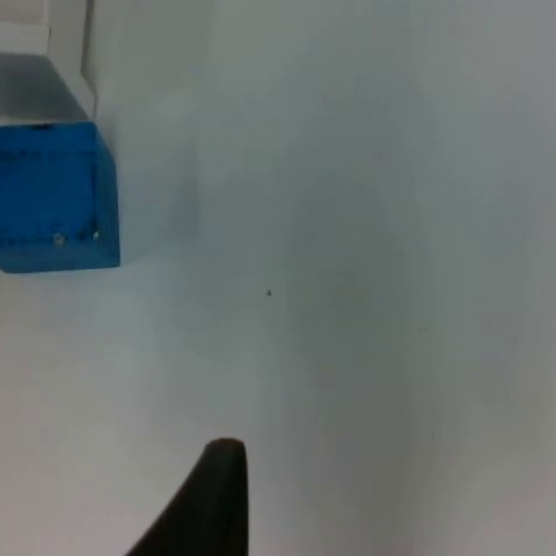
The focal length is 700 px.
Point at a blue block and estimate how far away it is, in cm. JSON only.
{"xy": [42, 191], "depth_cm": 28.0}
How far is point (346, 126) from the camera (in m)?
0.344
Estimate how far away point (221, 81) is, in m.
0.344
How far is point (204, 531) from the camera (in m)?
0.088
